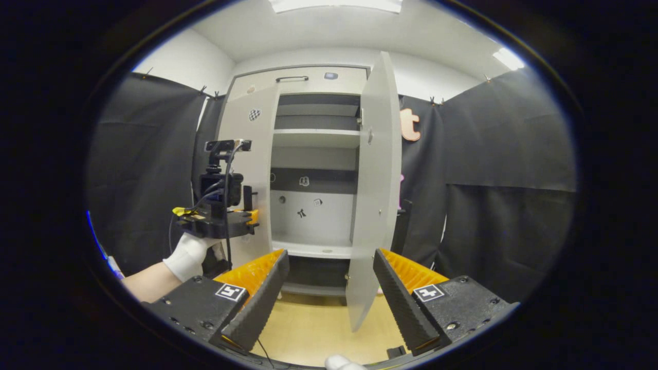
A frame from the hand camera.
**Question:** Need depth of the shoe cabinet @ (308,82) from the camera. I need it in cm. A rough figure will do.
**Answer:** 44 cm

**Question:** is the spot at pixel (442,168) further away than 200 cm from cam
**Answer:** no

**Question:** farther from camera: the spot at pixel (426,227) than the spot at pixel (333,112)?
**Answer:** yes

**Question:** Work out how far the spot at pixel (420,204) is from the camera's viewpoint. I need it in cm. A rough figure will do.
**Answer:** 101 cm

